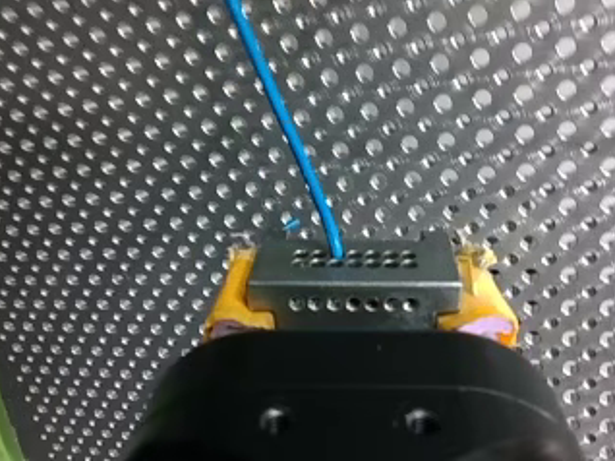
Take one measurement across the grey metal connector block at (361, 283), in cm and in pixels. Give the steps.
Real size ≈ 4.2 cm
Endpoints: (248, 289), (458, 279)
Size in the image = sqrt((458 - 248)^2 + (289 - 279)^2) = 210 px
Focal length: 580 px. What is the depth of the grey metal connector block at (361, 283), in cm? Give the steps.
Depth = focal length * real size / size in the image = 580 * 4.2 / 210 = 11.6 cm
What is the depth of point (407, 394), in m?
0.080
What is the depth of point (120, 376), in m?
0.452
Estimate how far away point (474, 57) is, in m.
0.293
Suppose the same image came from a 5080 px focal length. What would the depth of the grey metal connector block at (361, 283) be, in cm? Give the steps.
Depth = focal length * real size / size in the image = 5080 * 4.2 / 210 = 101.6 cm
